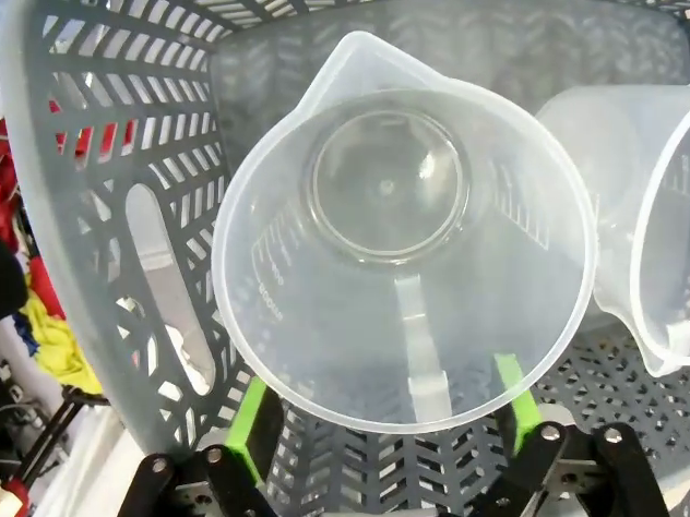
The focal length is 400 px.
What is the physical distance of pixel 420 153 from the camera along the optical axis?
17.6 cm

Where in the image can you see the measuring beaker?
[401,249]

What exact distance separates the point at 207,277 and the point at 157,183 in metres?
0.047

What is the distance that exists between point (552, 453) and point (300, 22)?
19.6 centimetres

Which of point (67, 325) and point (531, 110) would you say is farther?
point (67, 325)

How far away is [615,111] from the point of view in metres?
0.107

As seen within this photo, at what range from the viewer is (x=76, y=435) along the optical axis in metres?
1.288

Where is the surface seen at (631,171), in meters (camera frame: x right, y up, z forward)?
(0.080, 0.025, 0.088)

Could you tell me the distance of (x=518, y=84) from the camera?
0.172 meters

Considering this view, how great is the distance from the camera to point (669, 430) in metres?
0.136

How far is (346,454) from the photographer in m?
0.180

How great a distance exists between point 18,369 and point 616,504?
2.301 metres

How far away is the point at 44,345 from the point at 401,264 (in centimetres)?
135.8

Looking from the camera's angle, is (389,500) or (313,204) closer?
(389,500)

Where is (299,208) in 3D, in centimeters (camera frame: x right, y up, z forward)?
(-2.1, 2.3, 17.9)

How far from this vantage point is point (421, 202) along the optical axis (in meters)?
0.185

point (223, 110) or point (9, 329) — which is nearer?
point (223, 110)

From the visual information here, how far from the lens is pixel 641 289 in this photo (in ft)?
0.690
